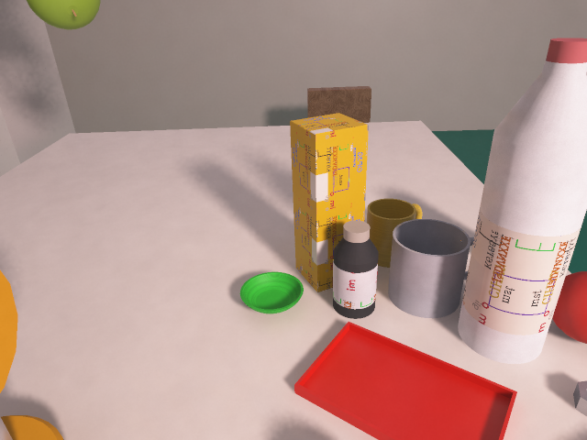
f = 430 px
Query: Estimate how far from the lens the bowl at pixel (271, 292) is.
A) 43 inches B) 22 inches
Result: B
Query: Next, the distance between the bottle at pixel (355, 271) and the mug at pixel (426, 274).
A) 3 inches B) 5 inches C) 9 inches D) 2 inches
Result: A
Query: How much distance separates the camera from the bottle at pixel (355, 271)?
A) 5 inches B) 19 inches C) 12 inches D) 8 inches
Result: B
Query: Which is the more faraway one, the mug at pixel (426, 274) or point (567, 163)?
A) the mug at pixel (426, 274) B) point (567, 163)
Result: A
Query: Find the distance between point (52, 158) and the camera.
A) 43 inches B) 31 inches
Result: A
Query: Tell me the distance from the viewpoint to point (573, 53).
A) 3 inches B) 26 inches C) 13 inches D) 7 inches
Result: C
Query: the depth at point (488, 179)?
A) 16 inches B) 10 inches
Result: A
